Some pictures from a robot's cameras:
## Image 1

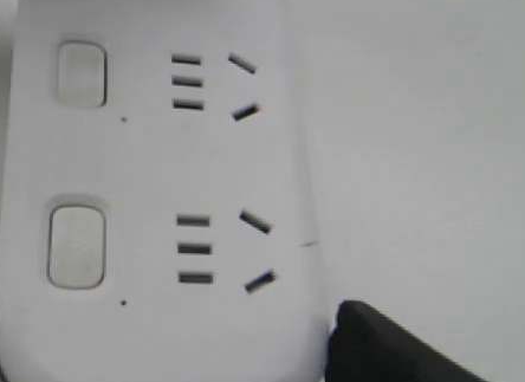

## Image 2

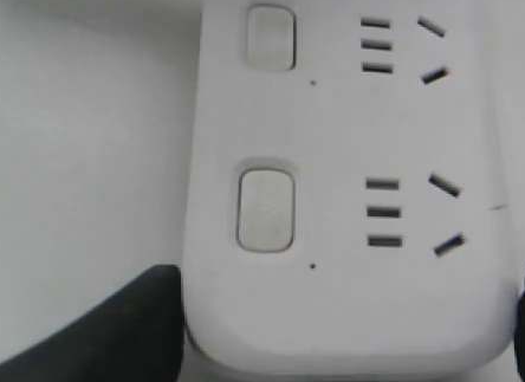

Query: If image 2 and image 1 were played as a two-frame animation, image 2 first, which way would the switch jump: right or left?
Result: Left
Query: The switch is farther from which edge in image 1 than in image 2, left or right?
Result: Right
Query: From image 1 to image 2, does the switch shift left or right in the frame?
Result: Right
